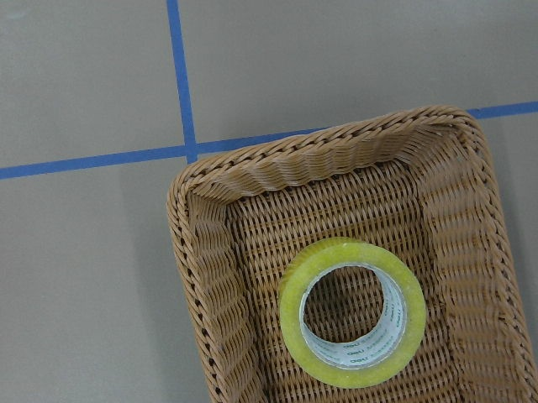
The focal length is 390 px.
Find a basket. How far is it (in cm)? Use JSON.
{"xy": [402, 182], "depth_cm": 34.8}
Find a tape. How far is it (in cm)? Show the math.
Pixel: (361, 363)
Opposite edges: (352, 238), (352, 387)
Span in the image = 387 - 238 = 149 px
Real span ≈ 11.8 cm
Depth = focal length * real span / span in the image = 390 * 11.8 / 149 = 30.9 cm
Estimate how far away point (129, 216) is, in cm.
36.1
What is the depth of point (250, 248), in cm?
35.1
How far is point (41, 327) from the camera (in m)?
0.358
